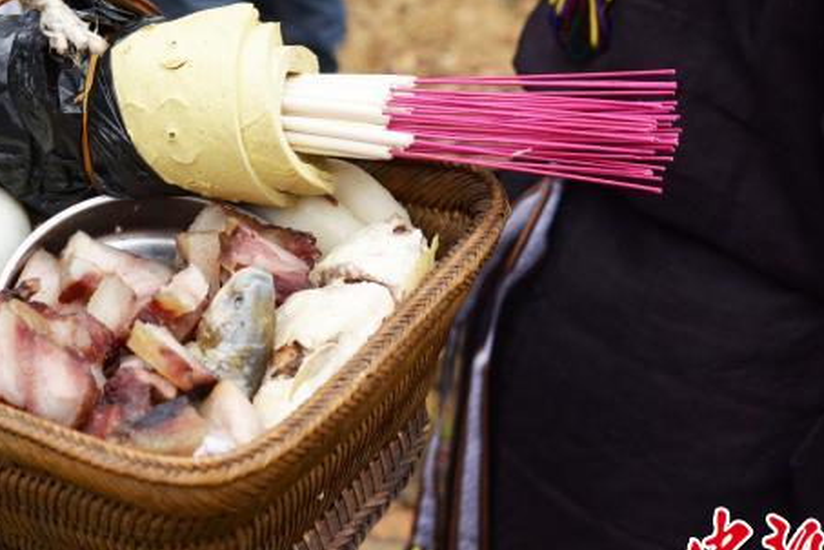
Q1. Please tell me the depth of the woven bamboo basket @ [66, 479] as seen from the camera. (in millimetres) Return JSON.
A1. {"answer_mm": 935}

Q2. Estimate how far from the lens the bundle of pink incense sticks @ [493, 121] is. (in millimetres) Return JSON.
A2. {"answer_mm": 1047}

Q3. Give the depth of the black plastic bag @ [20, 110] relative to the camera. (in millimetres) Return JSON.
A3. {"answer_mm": 1101}

